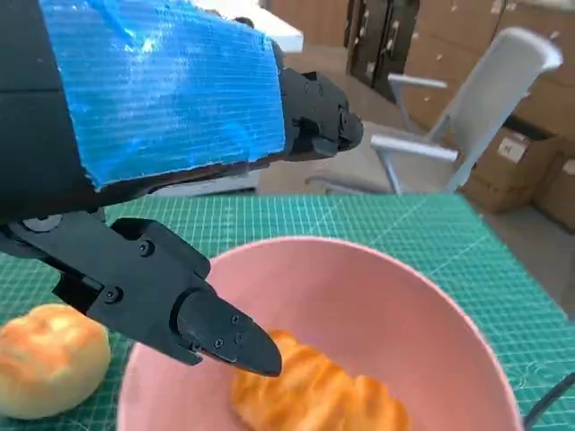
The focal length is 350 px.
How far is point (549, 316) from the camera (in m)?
0.342
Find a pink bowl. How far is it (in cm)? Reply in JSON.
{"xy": [352, 303], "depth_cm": 27.1}
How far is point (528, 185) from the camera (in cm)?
164.4
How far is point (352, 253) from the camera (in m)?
0.261
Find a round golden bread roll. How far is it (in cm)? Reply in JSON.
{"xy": [312, 395], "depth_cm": 21.3}
